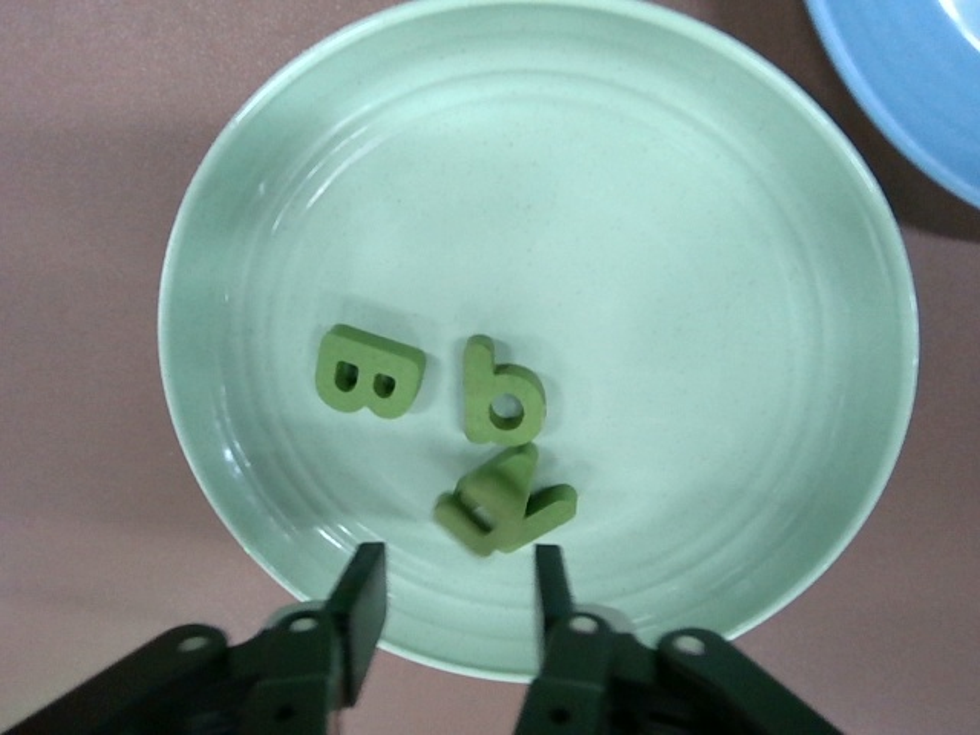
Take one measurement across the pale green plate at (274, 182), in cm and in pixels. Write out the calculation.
Physical size: about 19.1 cm
Opposite edges: (160, 342), (917, 342)
Apparent size = 917 - 160 = 757 px
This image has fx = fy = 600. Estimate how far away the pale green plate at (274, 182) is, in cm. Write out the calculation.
Depth = focal length * physical size / apparent size = 600 * 19.1 / 757 = 15.1 cm
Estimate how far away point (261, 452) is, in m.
0.188
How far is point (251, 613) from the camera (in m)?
0.239
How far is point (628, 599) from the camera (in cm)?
19.7
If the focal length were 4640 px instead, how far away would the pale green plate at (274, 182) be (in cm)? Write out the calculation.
Depth = focal length * physical size / apparent size = 4640 * 19.1 / 757 = 117.1 cm
